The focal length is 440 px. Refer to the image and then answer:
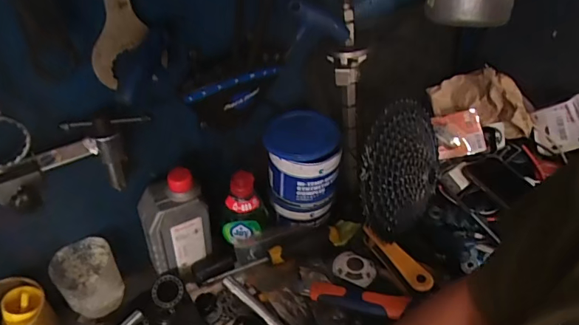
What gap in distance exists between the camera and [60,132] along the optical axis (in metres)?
0.46

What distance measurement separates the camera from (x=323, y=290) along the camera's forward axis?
57.9cm

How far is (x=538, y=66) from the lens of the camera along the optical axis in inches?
31.88

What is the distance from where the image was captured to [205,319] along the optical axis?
0.58m

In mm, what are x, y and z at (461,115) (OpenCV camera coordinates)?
(293, -80, 743)

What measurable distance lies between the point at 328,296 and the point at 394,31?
410 mm

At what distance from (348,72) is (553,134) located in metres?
0.42

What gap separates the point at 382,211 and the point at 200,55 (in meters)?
0.30

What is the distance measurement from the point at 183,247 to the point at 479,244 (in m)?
0.40

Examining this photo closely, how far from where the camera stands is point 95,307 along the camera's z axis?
1.861ft

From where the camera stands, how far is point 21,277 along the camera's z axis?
0.51 meters

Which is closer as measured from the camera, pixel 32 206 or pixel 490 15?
pixel 490 15

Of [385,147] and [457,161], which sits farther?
[457,161]

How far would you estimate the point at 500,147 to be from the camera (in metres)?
0.74

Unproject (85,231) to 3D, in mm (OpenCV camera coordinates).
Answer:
(-261, 88, 556)

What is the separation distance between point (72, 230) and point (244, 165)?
0.849 feet

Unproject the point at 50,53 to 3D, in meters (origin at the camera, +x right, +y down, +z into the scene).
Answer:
(-0.216, -0.099, 0.394)

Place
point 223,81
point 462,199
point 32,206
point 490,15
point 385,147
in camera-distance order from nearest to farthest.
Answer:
point 490,15 → point 32,206 → point 223,81 → point 385,147 → point 462,199

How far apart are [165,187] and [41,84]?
0.19 meters

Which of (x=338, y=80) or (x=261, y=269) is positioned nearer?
(x=338, y=80)

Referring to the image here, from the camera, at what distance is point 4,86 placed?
15.71 inches

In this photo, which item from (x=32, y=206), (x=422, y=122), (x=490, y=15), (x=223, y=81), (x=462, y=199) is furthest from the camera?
(x=462, y=199)

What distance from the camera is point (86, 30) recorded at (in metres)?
0.41
